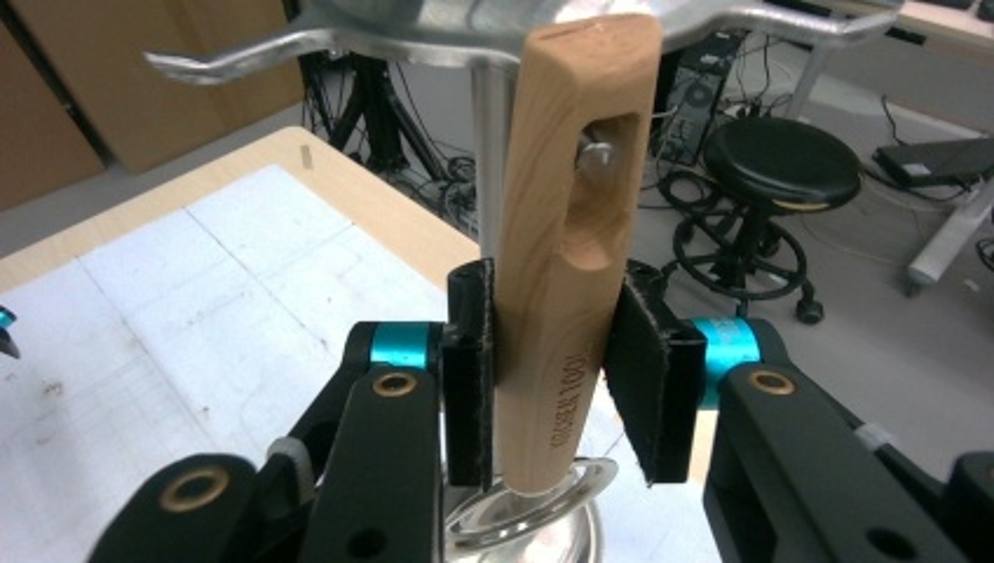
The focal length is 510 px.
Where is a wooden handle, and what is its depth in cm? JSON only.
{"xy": [589, 59], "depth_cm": 6.6}
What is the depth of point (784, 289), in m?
1.197
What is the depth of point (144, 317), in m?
0.538
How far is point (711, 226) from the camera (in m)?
1.374
